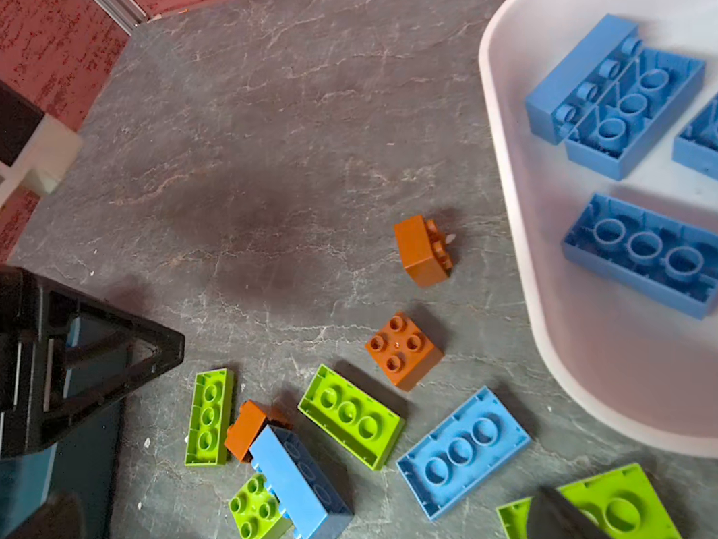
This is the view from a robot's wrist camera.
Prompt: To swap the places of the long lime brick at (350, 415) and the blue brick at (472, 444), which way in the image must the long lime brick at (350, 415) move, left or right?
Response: right

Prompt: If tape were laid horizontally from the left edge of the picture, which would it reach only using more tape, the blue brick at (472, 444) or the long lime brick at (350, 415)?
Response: the blue brick

